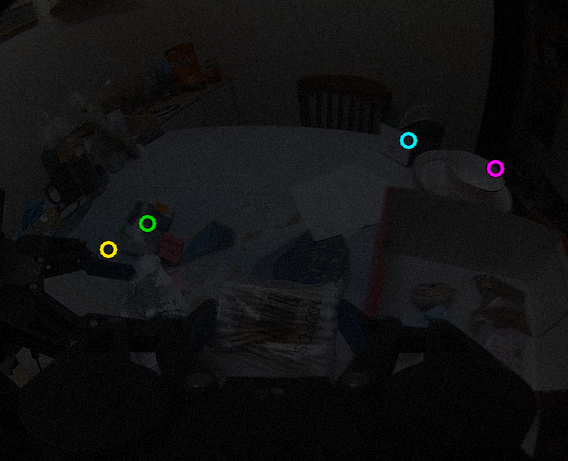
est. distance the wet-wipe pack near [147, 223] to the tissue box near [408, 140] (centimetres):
50.4
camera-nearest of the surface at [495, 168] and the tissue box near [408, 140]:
surface at [495, 168]
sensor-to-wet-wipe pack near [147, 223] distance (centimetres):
39.4
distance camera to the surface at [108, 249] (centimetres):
42.2
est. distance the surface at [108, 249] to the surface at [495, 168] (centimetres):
71.1
